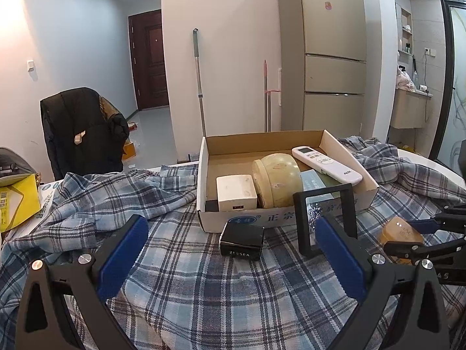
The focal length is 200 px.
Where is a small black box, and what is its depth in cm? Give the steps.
Location: (242, 241)
Endpoints: (219, 236), (263, 243)
Size in the image = sqrt((263 - 219)^2 + (243 - 236)^2) = 45 px
Actual size: about 4.2 cm
Depth = focal length * actual size / size in the image = 200 * 4.2 / 45 = 18.7 cm
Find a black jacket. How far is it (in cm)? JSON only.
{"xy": [82, 130], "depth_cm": 103.2}
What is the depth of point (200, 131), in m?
1.697
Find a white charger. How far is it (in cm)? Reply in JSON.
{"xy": [236, 192], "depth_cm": 22.9}
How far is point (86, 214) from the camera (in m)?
0.205
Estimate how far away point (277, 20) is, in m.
1.336
